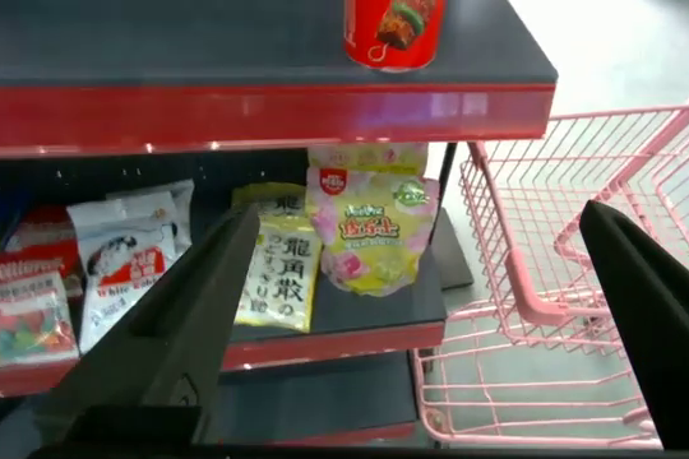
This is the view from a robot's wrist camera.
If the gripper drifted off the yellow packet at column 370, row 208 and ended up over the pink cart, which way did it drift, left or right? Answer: right
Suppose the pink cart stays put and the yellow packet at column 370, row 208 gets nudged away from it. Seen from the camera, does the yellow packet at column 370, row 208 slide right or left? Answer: left
